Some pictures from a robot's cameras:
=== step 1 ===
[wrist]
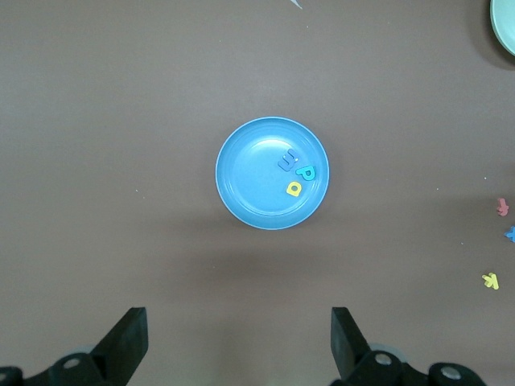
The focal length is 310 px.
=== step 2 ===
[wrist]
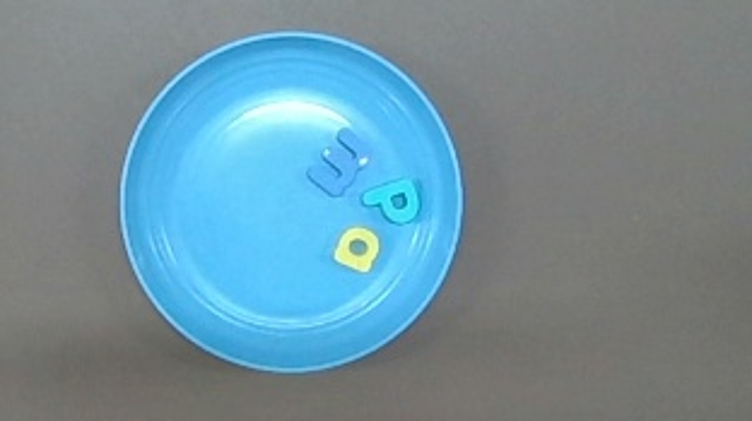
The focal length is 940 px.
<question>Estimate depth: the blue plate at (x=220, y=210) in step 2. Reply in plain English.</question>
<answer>About 0.557 m from the camera.</answer>
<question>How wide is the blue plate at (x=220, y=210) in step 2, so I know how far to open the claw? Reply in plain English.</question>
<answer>Approximately 0.197 m.</answer>
